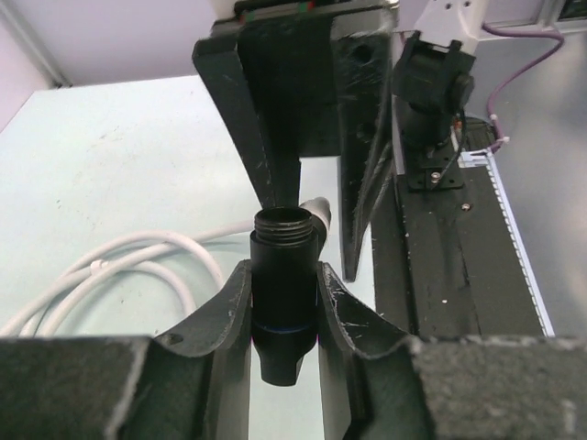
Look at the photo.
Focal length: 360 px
proximity winner the spot at (403,33) vs the black fitting seen at (282,275) ... the black fitting seen at (282,275)
the spot at (16,224) depth estimate ... 54.4 cm
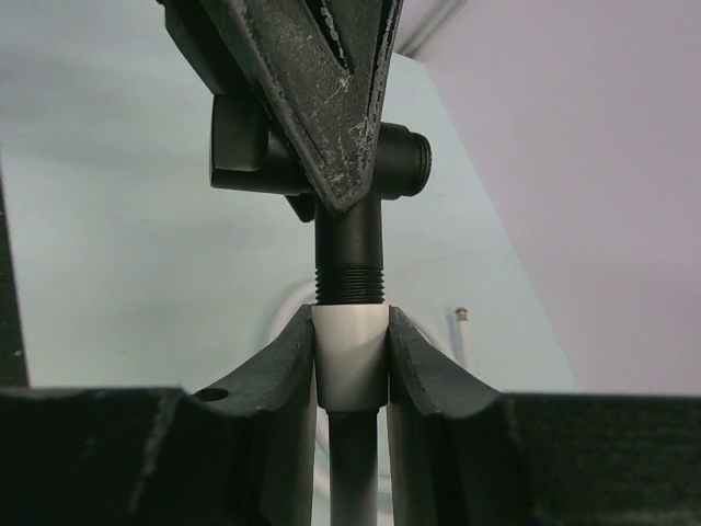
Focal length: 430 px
proximity winner the spot at (496,132) vs the spot at (337,92) ... the spot at (337,92)
the white screw nut seen at (351,355) depth estimate ... 11.9 cm
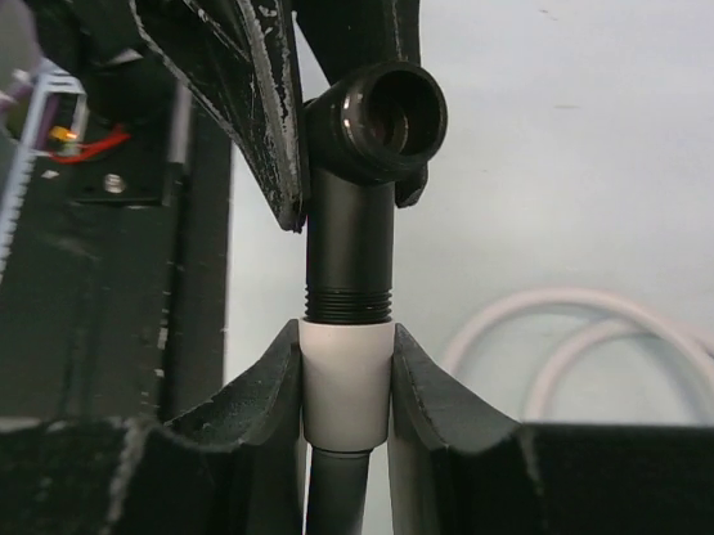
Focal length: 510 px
proximity winner the white collar fitting seen at (346,382) vs the spot at (52,228) ... the white collar fitting seen at (346,382)
the spot at (651,122) depth estimate ... 48.1 cm
